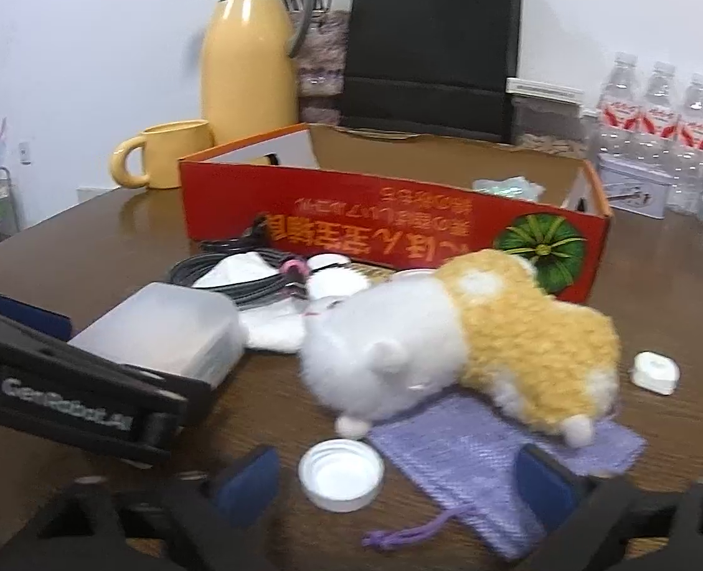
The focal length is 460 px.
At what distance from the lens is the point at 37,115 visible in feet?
4.152

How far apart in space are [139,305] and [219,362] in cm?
5.3

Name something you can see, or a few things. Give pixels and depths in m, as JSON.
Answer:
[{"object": "white lid", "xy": [340, 474], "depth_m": 0.160}, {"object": "purple pouch", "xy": [499, 451], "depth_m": 0.174}]

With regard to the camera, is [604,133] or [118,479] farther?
[604,133]

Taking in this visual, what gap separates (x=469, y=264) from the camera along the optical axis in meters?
0.209

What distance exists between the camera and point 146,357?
0.178 metres

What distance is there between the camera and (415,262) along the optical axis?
0.319 m

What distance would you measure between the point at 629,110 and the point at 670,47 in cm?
14.7

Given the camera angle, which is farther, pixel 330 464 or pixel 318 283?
pixel 318 283

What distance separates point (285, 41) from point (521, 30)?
0.367m

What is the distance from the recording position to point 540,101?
0.539 metres

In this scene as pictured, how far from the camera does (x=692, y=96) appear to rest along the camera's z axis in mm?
522

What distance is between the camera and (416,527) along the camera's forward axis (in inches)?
5.84

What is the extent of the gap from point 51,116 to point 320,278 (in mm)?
1475

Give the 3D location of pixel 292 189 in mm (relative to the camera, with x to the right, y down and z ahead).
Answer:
(-43, -70, 330)

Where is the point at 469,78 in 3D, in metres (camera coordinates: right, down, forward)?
(0.159, -0.296, 0.597)

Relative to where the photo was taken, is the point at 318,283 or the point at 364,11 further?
the point at 364,11

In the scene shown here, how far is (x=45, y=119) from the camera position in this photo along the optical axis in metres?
1.253
